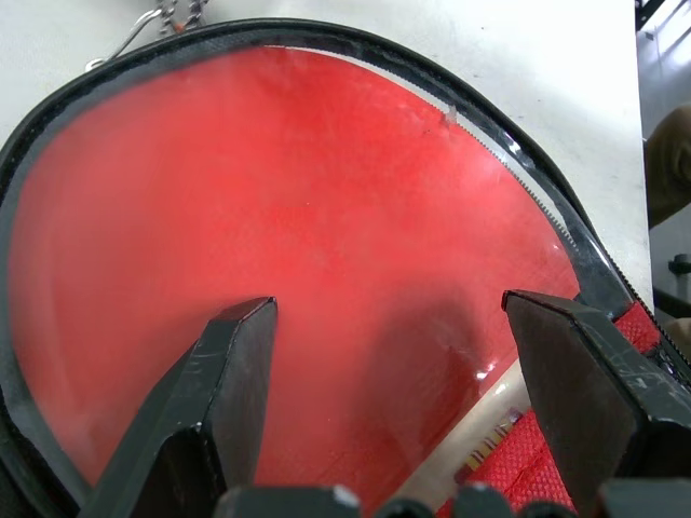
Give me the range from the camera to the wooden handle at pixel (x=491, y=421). 107 mm.
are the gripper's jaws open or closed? the gripper is open.
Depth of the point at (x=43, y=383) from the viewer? 85 mm.
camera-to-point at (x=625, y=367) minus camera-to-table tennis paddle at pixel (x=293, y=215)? -57 mm.
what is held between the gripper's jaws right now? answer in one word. nothing
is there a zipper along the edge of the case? yes, there is
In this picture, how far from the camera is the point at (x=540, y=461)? 100 mm.
